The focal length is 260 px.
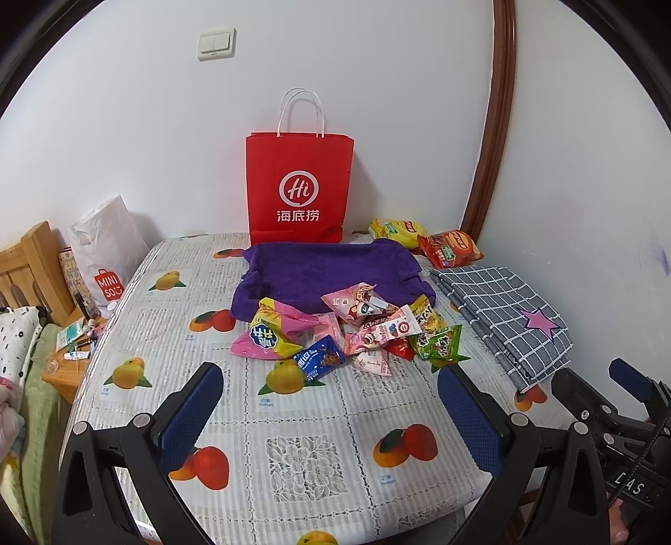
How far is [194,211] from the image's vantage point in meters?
0.60

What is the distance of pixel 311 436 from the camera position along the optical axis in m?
0.26

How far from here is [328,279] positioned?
515mm

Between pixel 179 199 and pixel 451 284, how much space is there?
0.70 m

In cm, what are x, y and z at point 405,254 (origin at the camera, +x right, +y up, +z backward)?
(16.8, 8.2, -55.9)

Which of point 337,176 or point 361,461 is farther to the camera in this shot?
point 337,176

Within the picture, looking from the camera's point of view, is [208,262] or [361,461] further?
[208,262]

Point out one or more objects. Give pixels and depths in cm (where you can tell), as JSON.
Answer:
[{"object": "white shopping bag", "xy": [105, 251]}, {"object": "yellow chip bag", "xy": [396, 230], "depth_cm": 65.3}, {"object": "purple towel", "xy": [331, 273], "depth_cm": 53.5}, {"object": "red paper bag", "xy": [298, 188], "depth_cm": 52.1}, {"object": "blue packet", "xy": [318, 360], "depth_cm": 33.4}, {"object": "pink star", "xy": [540, 323], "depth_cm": 41.0}]

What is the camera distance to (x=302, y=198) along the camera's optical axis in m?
0.54

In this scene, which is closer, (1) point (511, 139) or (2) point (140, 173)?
(2) point (140, 173)

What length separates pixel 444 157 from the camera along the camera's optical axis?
2.105ft

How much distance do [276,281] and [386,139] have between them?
1.538ft

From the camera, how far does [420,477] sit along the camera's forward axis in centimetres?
22.2

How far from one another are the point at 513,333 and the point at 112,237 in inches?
34.79

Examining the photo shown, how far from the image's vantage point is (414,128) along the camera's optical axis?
57.3 cm

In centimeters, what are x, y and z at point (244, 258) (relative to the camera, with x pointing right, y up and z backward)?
(-19.0, 7.2, -54.5)

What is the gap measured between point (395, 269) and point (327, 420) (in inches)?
14.46

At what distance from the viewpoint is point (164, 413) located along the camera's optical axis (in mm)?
66
